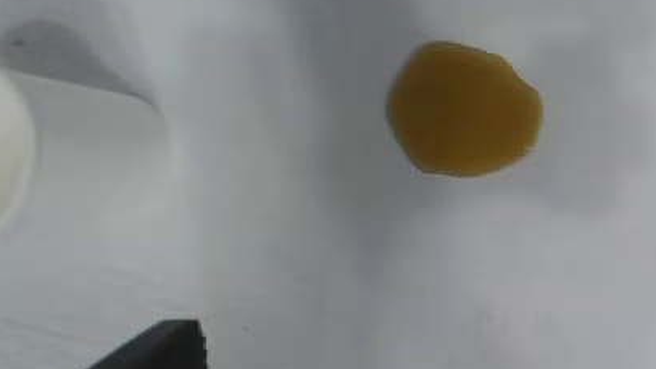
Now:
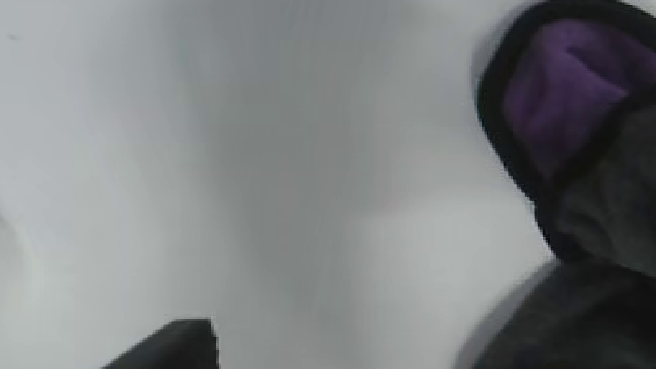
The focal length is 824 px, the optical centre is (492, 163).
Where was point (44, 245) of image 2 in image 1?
[204, 142]
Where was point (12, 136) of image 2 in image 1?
[189, 41]
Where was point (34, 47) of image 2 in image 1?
out of view
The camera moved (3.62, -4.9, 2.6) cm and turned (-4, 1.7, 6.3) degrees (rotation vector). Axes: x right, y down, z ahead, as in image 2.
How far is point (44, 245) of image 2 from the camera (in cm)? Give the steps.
In image 1: (204, 142)
Lens distortion: small
With the camera's turn undone = (204, 142) rotated by (4, -1.7, -6.3) degrees = (172, 117)
Disparity in x = 172 - 44 = 128 px
Pixels from centre = 172 - 492 = -320 px
Depth = (focal length × move right - pixels from centre × move ahead) / disparity = (824 × 3.62 - (-320) × 2.6) / 128 = (2982.88 - (-832)) / 128 = 3814.88 / 128 = 29.8 cm
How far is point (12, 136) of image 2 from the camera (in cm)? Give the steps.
In image 1: (189, 41)
Lens distortion: small
With the camera's turn undone = (189, 41) rotated by (4, -1.7, -6.3) degrees = (142, 16)
Disparity in x = 142 - 12 = 130 px
Pixels from centre = 142 - 492 = -350 px
Depth = (focal length × move right - pixels from centre × move ahead) / disparity = (824 × 3.62 - (-350) × 2.6) / 130 = (2982.88 - (-910)) / 130 = 3892.88 / 130 = 29.9 cm
